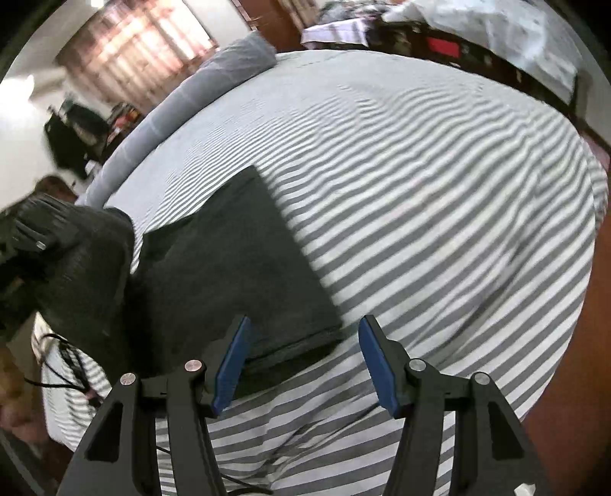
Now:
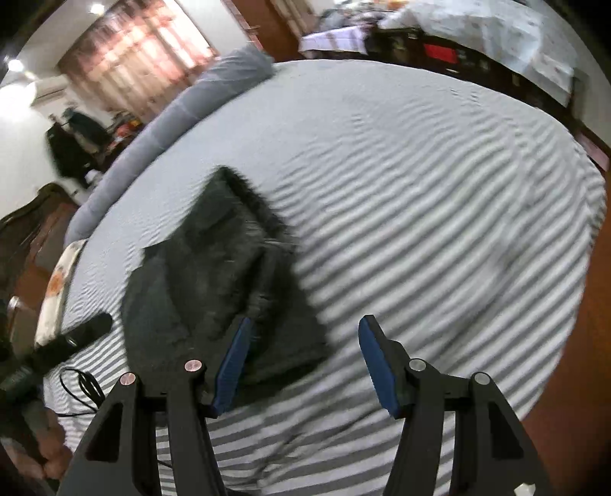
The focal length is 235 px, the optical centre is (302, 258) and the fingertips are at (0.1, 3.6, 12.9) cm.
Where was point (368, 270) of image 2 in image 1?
[382, 250]
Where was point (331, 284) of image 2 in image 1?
[344, 264]
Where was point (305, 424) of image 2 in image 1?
[317, 413]
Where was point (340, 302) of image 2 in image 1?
[354, 283]
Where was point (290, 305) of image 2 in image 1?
[300, 288]
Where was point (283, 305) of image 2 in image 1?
[294, 285]
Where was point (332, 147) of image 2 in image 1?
[341, 131]
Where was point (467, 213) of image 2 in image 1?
[478, 196]
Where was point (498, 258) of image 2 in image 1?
[508, 241]
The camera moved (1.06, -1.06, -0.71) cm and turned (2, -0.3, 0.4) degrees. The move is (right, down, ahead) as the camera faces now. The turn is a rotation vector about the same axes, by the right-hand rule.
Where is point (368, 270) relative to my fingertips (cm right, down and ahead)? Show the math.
Same point in image 1: (382, 250)
Lens distortion: too large to triangulate
Depth ≈ 18.4 cm
Right of the camera = (x - centre x) * depth / focal length = (368 - 302) * 18.4 / 235 = 5.2 cm
Down from the camera = (y - centre y) * depth / focal length = (270 - 258) * 18.4 / 235 = 0.9 cm
From the fingertips = (right, down, depth) - fingertips = (5.2, 0.9, 18.4) - (0.1, 3.6, 12.9) = (5.1, -2.7, 5.5) cm
If I closed now, would that point be between the fingertips? no
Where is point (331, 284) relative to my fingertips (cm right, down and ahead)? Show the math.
Same point in image 1: (344, 264)
Lens distortion: small
Corrected for the turn = (344, 264) rotated by (-2, 0.3, -0.4) degrees = (345, 272)
Disparity in x = 345 - 331 = 14 px
Pixels from centre = 345 - 302 = 43 px
Depth = (focal length * move right - pixels from centre * move ahead) / disparity = (235 * 1.06 - 43 * (-0.71)) / 14 = (249.1 - (-30.53)) / 14 = 279.63 / 14 = 20.0 cm
Right of the camera = (x - centre x) * depth / focal length = (331 - 302) * 20.0 / 235 = 2.5 cm
Down from the camera = (y - centre y) * depth / focal length = (284 - 258) * 20.0 / 235 = 2.2 cm
From the fingertips = (right, down, depth) - fingertips = (2.5, 2.2, 20.0) - (0.1, 3.6, 12.9) = (2.4, -1.4, 7.1) cm
If I closed now, would that point be between the fingertips? no
